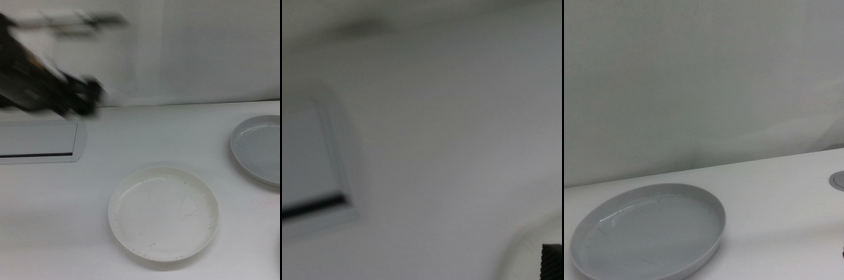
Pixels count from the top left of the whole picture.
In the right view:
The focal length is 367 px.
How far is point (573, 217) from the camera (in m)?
0.525
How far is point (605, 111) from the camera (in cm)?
57.5
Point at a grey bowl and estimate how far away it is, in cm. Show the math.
Pixel: (651, 232)
Edge pixels: (575, 231), (723, 231)
Span in pixels = 723 − 575 = 148 px
Real span ≈ 18.3 cm
Depth = focal length × real span ÷ span in pixels = 367 × 18.3 ÷ 148 = 45.4 cm
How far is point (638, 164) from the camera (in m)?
0.616
